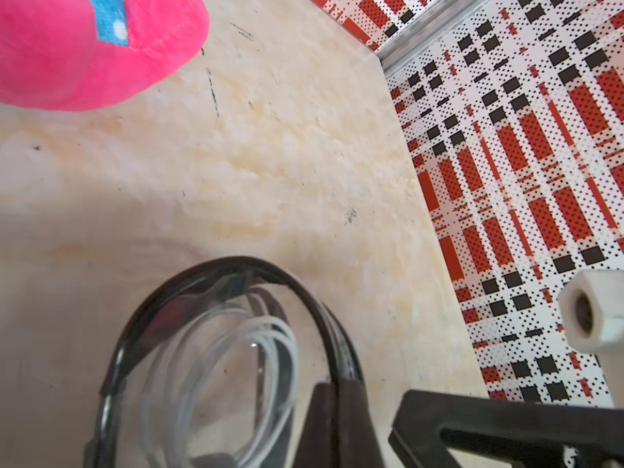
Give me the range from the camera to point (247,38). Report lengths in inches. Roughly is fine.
roughly 13 inches

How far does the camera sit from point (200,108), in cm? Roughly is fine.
roughly 26 centimetres

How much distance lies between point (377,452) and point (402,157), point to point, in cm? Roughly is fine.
roughly 47 centimetres

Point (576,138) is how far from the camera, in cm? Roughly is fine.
roughly 45 centimetres

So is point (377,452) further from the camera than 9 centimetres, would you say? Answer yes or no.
no

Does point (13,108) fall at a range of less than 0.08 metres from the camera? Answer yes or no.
no

